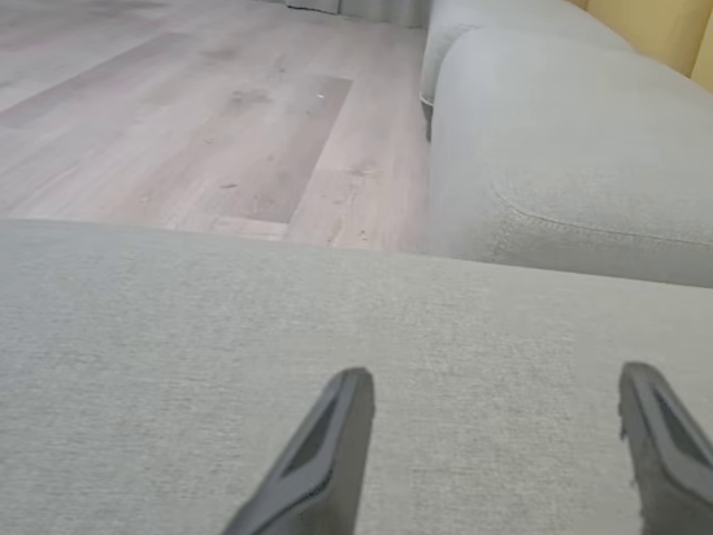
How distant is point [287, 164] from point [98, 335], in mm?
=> 1293
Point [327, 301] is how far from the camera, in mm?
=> 354
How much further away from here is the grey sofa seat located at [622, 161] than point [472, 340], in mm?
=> 356
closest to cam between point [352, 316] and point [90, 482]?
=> point [90, 482]
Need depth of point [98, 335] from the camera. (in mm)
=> 317
